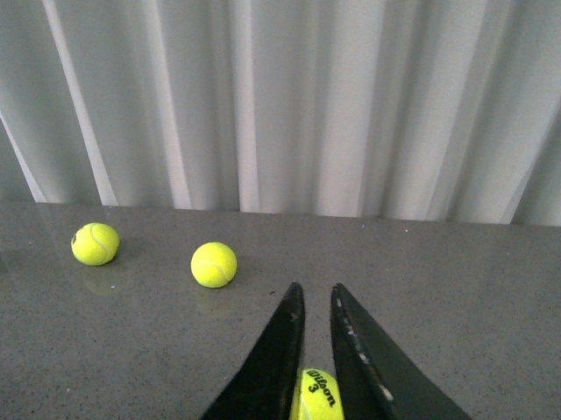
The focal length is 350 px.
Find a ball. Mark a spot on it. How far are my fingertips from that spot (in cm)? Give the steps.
Where the fingertips would meet: at (308, 292), depth ≈ 10.0 cm
Ball: at (213, 262), depth ≈ 50.3 cm
Forward = object depth - fingertip depth = 50.3 - 10.0 = 40.3 cm
Right of the fingertips ≈ -10.5 cm
Down from the fingertips ≈ 4.7 cm
Straight-line distance = sqrt(forward^2 + right^2 + down^2) = sqrt(40.3^2 + (-10.5)^2 + 4.7^2) = 41.9 cm
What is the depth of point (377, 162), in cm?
68.9
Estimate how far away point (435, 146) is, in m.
0.643
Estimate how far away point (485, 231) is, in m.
0.689
